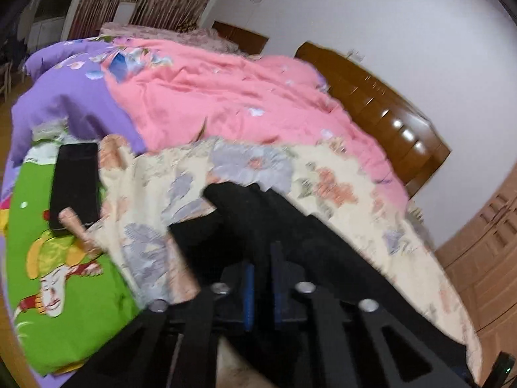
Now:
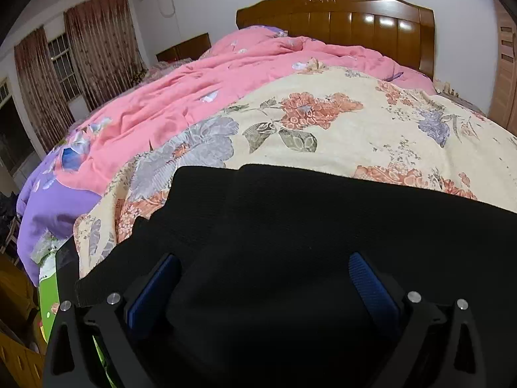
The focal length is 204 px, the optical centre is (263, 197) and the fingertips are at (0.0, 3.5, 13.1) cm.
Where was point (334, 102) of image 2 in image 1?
[344, 190]
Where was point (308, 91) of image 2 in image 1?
[333, 172]
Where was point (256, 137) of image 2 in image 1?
[303, 189]
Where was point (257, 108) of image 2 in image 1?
[304, 165]
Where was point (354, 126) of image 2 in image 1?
[350, 214]
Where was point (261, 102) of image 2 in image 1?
[307, 162]
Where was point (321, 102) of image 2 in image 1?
[338, 185]
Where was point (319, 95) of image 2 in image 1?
[338, 179]
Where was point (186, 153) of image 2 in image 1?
[261, 169]
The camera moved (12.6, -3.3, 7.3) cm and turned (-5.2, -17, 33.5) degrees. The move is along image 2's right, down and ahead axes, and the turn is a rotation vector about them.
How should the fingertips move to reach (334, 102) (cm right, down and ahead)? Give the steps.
Match in image 1: (344, 190)
Lens distortion: noticeable, but triangulation still works here
With the camera's turn undone = (344, 190) rotated by (5.2, 17, -33.5) degrees = (396, 97)
Shift in x = 396 − 334 = 62 px
Pixels from centre = 396 − 263 = 133 px
Depth = (focal length × move right − pixels from centre × move ahead) / shift = (204 × 12.6 − 133 × 7.3) / 62 = (2570.4 − 970.9) / 62 = 1599.5 / 62 = 25.8 cm
Right of the camera ≈ 10.2 cm
Down from the camera ≈ -13.6 cm
From the fingertips = (right, down, depth) − fingertips = (10.2, -13.6, 25.8) − (0.0, 3.5, 13.1) = (10.2, -17.1, 12.7) cm
Between the fingers? no
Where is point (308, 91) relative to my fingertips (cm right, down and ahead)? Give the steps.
Match in image 1: (333, 172)
Lens distortion: noticeable, but triangulation still works here
With the camera's turn undone = (333, 172) rotated by (5.2, 17, -33.5) degrees = (372, 89)
Shift in x = 372 − 308 = 64 px
Pixels from centre = 372 − 263 = 109 px
Depth = (focal length × move right − pixels from centre × move ahead) / shift = (204 × 12.6 − 109 × 7.3) / 64 = (2570.4 − 795.7) / 64 = 1774.7 / 64 = 27.7 cm
Right of the camera ≈ 6.9 cm
Down from the camera ≈ -16.2 cm
From the fingertips = (right, down, depth) − fingertips = (6.9, -16.2, 27.7) − (0.0, 3.5, 13.1) = (6.9, -19.7, 14.6) cm
Between the fingers? no
